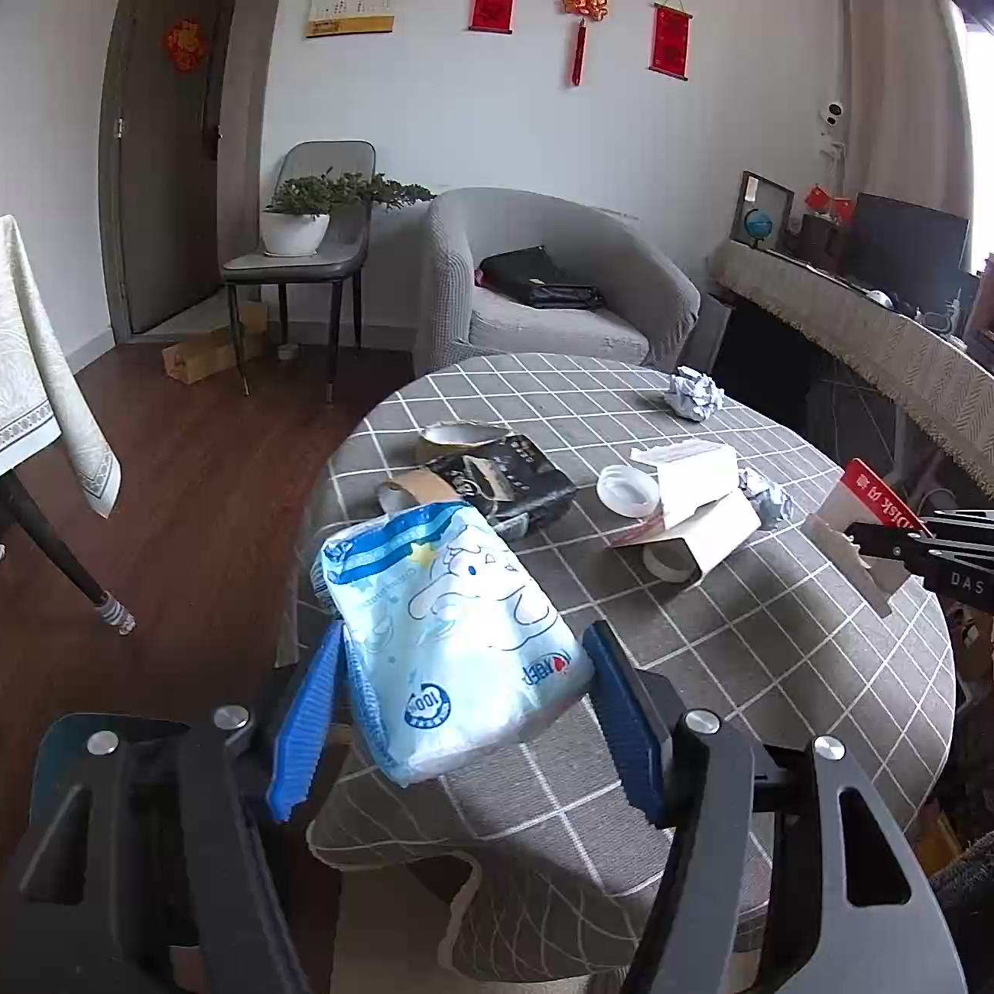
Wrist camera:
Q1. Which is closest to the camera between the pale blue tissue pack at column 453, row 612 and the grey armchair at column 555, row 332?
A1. The pale blue tissue pack.

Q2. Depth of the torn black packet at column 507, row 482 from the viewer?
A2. About 24.1 centimetres.

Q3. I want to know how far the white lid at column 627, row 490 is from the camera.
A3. About 28.5 centimetres.

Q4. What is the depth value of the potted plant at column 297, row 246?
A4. About 120.9 centimetres.

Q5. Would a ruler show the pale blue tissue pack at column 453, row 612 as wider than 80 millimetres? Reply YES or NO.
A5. NO.

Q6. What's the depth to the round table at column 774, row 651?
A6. About 19.7 centimetres.

